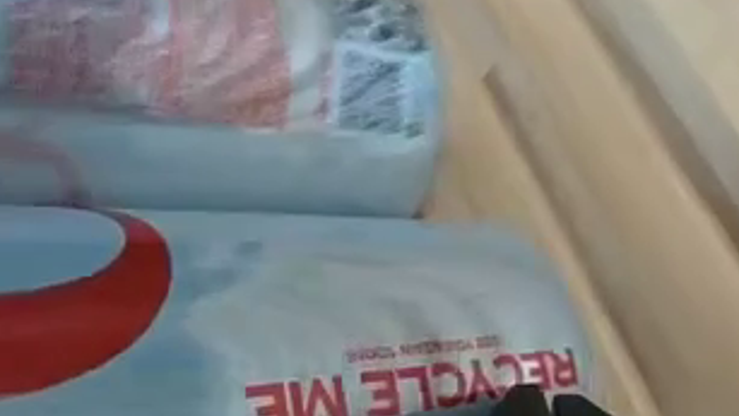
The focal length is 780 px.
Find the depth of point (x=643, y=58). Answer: 12.5 centimeters
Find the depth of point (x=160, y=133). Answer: 11.8 centimeters
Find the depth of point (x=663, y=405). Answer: 11.8 centimeters
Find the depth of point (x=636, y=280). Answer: 12.4 centimeters
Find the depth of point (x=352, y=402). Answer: 9.9 centimeters
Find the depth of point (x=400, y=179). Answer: 13.9 centimeters
